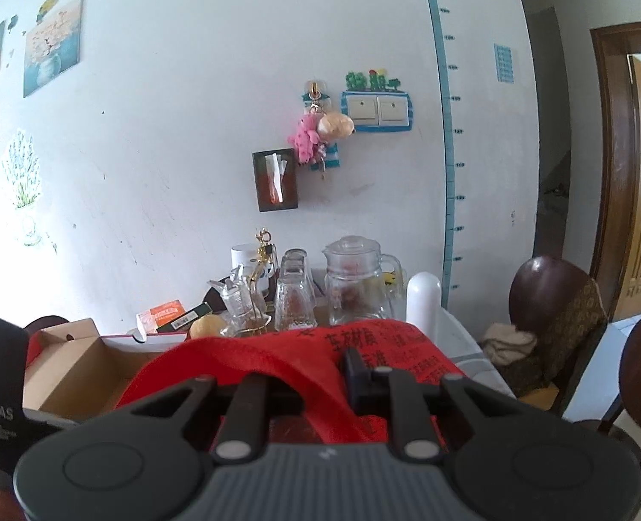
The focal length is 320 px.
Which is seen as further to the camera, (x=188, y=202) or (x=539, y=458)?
(x=188, y=202)

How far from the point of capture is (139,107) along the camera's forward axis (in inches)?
30.84

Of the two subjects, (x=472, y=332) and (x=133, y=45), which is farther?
(x=472, y=332)

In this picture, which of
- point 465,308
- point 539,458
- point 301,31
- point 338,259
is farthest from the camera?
point 465,308

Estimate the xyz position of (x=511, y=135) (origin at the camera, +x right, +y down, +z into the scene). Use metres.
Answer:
(0.632, -0.428, 0.870)

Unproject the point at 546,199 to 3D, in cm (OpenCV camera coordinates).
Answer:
(218.6, -62.6, 249.9)

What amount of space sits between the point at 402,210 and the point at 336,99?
0.39m

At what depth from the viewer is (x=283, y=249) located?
38.10 inches

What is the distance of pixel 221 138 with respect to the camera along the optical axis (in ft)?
2.77

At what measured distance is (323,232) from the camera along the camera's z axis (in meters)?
0.96

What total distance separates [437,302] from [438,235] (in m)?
0.46

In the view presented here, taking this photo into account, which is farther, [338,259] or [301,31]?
[301,31]

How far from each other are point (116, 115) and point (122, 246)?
1.429 ft

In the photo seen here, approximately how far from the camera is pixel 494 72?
79.7 centimetres

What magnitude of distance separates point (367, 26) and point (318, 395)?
99.5 centimetres

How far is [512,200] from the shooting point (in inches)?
37.28

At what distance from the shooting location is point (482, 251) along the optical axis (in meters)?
1.01

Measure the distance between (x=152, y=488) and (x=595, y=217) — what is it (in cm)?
237.5

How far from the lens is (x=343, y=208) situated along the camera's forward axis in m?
0.94

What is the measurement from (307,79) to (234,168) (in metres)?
0.33

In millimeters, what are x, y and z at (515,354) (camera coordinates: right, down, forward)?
(601, 283, 821)

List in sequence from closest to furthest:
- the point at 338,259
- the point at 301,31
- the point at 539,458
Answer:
the point at 539,458
the point at 338,259
the point at 301,31

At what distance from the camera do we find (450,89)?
82.2cm
